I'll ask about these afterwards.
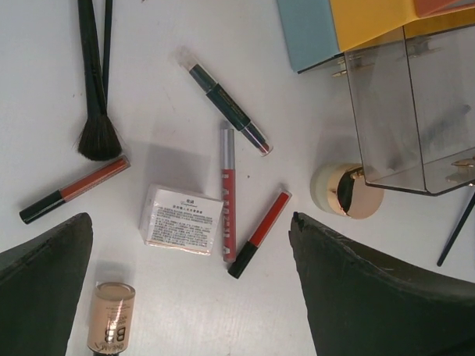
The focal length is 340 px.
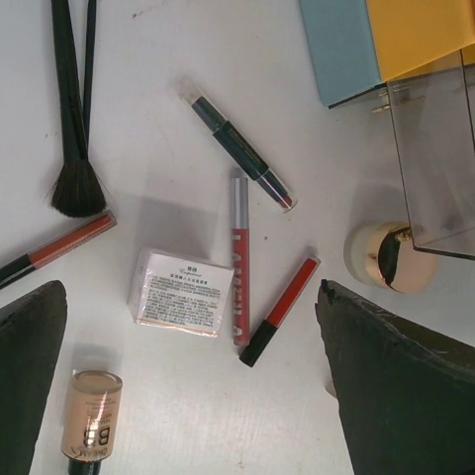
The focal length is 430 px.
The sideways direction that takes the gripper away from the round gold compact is left.
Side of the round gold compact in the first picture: right.
